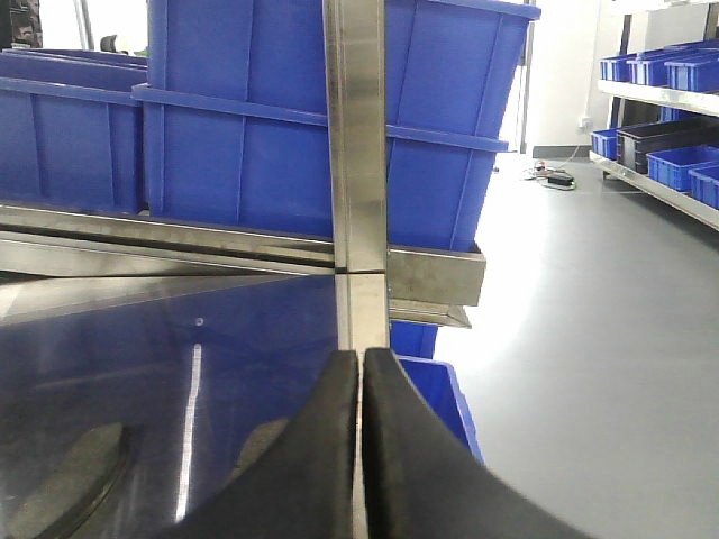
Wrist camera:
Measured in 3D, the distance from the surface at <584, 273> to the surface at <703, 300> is 58 cm.
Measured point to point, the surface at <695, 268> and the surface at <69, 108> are 334 cm apart.
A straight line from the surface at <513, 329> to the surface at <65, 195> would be 219 cm long.
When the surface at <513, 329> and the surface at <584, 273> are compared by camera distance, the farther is the surface at <584, 273>.
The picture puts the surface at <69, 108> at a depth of 72 cm.
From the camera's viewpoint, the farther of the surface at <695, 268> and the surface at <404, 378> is the surface at <695, 268>.
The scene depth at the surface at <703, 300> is 280 cm.
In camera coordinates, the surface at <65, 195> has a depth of 77 cm.
